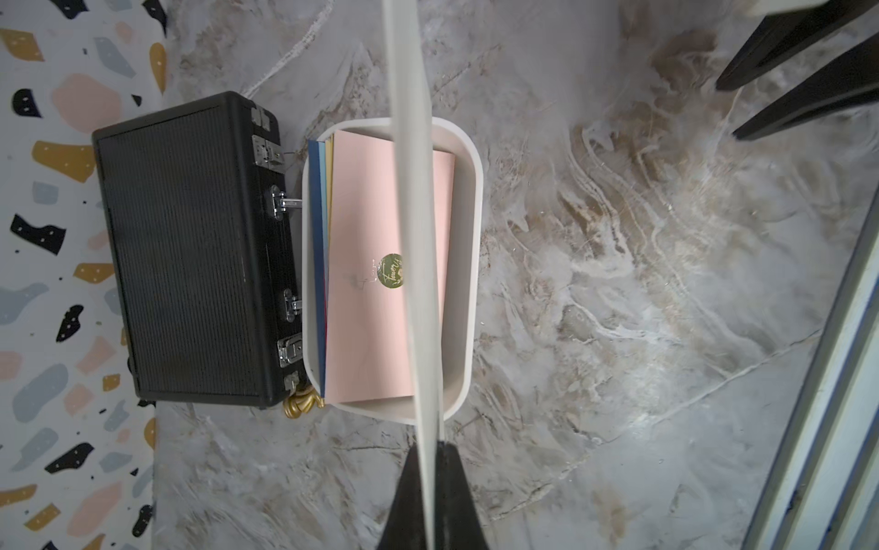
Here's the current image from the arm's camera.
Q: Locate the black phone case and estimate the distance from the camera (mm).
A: I can't see the black phone case here.
Q: Give the pixel coordinates of the case.
A: (190, 247)
Q: From the camera, how far is the pink envelope? No need to be exact.
A: 284 mm
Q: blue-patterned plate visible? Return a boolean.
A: False
